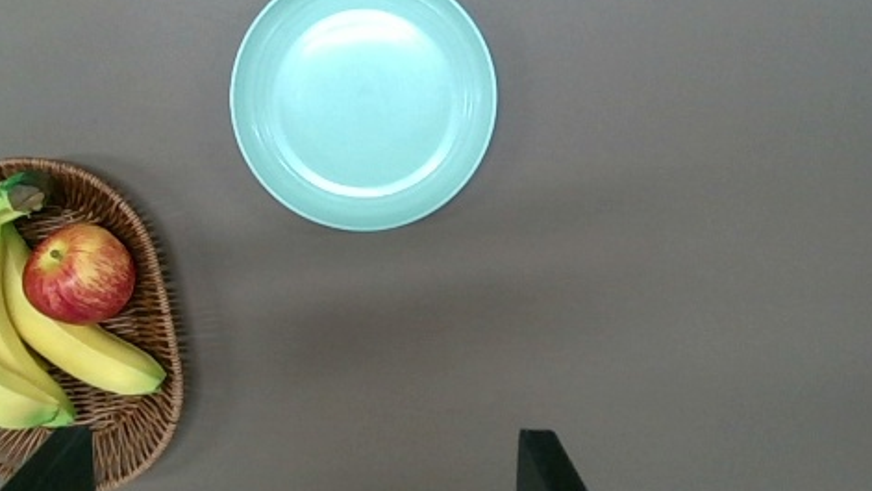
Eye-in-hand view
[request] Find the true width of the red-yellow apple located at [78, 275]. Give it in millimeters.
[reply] Close to 77 millimeters.
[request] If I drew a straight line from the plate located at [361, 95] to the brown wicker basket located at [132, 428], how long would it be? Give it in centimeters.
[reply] They're about 32.8 centimeters apart.
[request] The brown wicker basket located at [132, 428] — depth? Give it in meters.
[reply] Somewhere near 0.583 meters.
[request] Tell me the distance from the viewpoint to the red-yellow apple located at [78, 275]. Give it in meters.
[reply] The camera is 0.517 meters from the red-yellow apple located at [78, 275].
